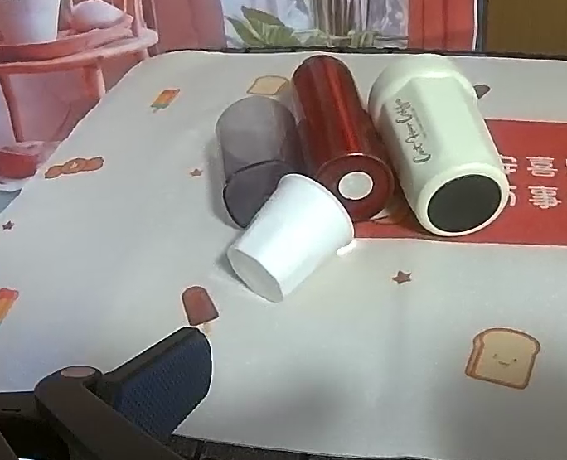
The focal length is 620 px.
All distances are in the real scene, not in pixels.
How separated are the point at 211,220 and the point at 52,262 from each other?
0.135 m

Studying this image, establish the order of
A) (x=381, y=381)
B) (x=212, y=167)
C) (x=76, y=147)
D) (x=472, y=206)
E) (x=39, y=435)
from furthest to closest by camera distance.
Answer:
(x=76, y=147) → (x=212, y=167) → (x=472, y=206) → (x=381, y=381) → (x=39, y=435)

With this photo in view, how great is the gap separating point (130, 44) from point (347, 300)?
0.684 metres

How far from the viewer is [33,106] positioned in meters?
1.012

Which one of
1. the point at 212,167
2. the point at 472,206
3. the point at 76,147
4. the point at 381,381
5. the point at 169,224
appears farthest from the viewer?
the point at 76,147

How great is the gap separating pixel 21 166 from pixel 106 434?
1128mm

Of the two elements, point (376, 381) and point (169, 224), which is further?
point (169, 224)

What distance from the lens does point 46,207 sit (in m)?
0.536

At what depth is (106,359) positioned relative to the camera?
39.5cm

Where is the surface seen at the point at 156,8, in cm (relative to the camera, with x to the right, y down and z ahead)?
(-20.6, -33.2, 90.1)

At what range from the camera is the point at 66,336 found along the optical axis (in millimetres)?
414

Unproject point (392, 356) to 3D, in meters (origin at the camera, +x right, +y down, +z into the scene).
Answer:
(0.065, 0.078, 0.370)

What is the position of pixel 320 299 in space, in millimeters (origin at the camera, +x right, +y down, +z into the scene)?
(24, 46, 413)

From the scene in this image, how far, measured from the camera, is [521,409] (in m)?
0.326

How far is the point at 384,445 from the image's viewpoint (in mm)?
326

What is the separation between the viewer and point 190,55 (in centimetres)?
76.1

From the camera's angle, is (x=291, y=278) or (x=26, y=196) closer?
(x=291, y=278)

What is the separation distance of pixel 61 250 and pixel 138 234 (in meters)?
0.067

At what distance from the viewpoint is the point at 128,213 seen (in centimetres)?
51.3

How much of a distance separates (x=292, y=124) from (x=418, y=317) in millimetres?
192

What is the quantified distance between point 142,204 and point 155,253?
0.068 meters

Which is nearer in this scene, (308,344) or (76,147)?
(308,344)

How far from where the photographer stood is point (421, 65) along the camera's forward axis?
47.0 cm
